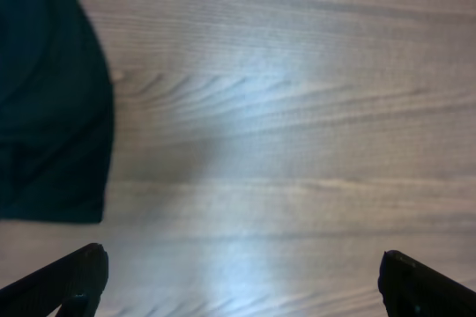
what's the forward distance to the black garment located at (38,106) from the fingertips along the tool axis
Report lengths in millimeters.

About 209 millimeters.

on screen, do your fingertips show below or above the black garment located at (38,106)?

Below.

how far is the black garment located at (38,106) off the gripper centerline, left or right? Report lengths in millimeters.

Left 209 millimeters.

